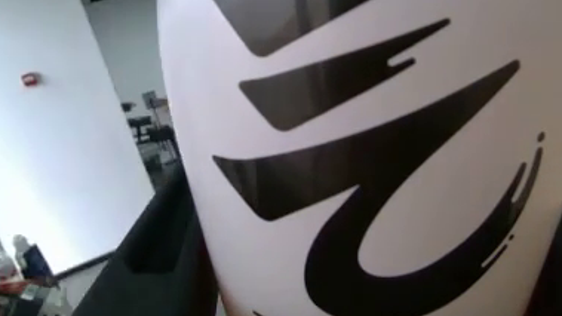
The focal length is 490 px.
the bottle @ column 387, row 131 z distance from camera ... 2 inches
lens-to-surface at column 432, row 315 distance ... 3 inches
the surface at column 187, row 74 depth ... 3 inches
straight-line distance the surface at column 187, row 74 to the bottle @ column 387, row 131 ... 1 inch
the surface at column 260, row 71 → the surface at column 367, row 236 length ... 1 inch
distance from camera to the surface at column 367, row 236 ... 3 inches
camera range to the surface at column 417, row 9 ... 2 inches
